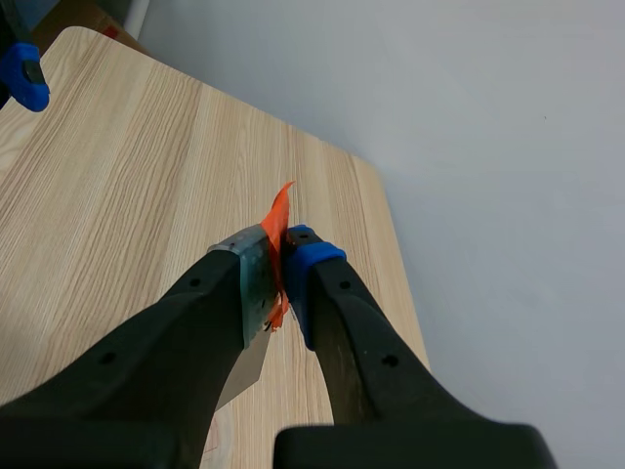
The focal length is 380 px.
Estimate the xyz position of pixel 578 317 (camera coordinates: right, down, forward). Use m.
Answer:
(0.545, 0.177, 0.790)

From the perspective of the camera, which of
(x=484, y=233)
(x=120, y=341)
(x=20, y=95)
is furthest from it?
(x=484, y=233)

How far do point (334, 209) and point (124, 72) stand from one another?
0.390 meters

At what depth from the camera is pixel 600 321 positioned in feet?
2.538

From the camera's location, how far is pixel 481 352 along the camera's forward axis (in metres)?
0.935

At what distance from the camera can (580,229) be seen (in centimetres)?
71.7

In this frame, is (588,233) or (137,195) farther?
(588,233)

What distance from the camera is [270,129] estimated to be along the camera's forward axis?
70.5 centimetres

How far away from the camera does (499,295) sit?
33.55 inches

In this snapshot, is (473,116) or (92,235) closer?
(92,235)

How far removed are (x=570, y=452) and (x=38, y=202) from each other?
4.026 ft

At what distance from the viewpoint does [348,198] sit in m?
0.713

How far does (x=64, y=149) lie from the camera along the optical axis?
0.438 meters

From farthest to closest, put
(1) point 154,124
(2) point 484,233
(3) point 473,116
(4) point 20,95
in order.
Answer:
(2) point 484,233
(3) point 473,116
(1) point 154,124
(4) point 20,95

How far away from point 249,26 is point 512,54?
20.14 inches

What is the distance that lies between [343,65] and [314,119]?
0.133 m

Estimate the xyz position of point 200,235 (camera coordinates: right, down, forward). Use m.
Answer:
(-0.146, 0.005, 0.476)

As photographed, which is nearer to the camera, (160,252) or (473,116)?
(160,252)

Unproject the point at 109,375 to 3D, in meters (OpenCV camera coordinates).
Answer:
(-0.032, 0.022, 0.059)

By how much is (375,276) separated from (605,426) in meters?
0.728

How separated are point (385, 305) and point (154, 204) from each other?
363 millimetres

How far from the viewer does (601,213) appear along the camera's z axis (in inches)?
27.13

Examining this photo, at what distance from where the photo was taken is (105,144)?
47.5cm
